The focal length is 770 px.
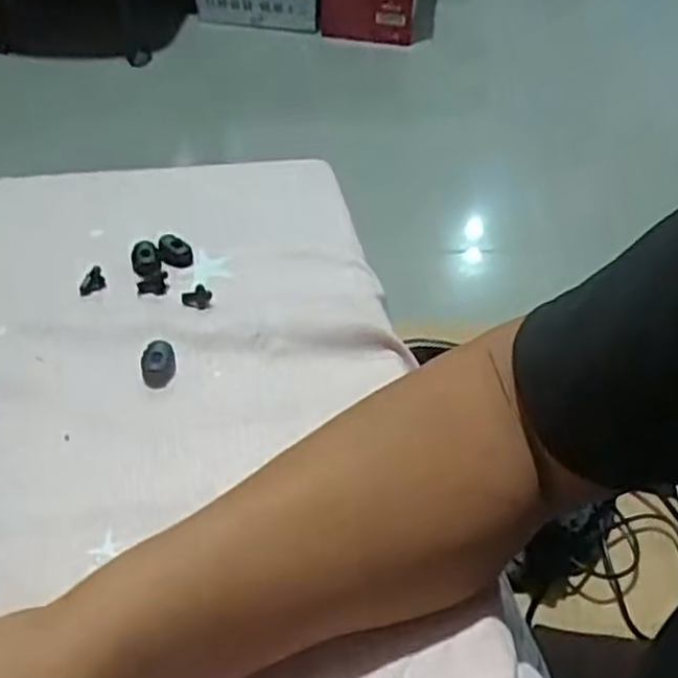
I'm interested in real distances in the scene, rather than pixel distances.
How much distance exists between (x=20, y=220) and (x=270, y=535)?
32.0 cm

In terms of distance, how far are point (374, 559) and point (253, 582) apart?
0.162ft

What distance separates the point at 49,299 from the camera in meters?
0.443

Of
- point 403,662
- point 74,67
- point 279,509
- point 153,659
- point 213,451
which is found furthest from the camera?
point 74,67

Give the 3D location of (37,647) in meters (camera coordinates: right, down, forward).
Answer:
(-0.092, 0.094, 0.238)

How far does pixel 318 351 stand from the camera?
0.424 meters

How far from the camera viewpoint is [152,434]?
1.263ft

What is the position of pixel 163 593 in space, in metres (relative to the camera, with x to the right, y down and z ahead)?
(-0.058, 0.085, 0.258)

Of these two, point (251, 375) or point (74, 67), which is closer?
point (251, 375)

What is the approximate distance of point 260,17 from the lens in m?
1.783

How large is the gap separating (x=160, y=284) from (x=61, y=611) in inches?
9.59

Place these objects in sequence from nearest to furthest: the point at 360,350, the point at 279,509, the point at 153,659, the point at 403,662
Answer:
the point at 153,659 → the point at 279,509 → the point at 403,662 → the point at 360,350

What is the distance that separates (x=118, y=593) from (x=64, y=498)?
0.113 meters

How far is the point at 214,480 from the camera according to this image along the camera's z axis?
0.366 meters

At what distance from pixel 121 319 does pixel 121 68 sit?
5.149ft

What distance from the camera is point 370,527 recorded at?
29.1 centimetres

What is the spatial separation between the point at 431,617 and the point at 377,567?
0.044 m

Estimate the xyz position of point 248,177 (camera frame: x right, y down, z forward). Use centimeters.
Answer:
(-6.4, -11.5, 54.6)

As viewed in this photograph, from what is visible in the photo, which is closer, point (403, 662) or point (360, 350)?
point (403, 662)

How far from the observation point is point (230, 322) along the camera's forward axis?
1.443 ft

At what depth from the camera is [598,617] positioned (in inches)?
23.12

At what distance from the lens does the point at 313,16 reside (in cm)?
182.7
